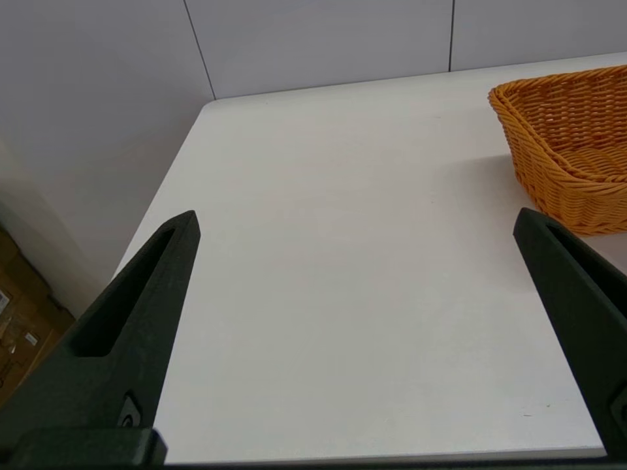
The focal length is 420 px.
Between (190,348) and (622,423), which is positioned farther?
(190,348)

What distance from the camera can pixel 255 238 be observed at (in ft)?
1.43

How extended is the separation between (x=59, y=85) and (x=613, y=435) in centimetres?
78.6

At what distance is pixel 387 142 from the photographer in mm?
540

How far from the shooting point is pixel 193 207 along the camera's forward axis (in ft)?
1.59

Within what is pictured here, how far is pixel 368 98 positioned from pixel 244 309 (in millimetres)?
404

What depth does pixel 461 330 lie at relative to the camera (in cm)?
32.8

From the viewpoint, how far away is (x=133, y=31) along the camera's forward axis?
0.62m

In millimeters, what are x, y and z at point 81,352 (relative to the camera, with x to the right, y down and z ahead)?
(-42, 22, 78)

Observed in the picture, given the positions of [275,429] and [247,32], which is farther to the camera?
[247,32]

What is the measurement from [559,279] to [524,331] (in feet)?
0.85

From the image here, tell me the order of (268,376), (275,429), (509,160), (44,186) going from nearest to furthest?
(275,429), (268,376), (509,160), (44,186)

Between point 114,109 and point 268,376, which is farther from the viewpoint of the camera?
point 114,109

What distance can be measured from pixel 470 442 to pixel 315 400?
108mm

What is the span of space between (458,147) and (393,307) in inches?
10.19

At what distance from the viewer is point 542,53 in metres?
0.64

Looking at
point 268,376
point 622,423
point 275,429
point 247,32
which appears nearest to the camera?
point 622,423

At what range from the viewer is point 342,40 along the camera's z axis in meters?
0.63

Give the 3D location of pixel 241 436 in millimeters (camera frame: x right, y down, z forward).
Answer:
(-50, 139, 291)

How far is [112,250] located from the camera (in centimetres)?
90.0

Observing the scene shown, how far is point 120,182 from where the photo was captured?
2.570 feet

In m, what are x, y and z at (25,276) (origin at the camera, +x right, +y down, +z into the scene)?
(-0.624, 0.090, 0.933)

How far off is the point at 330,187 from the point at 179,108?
34.8 centimetres
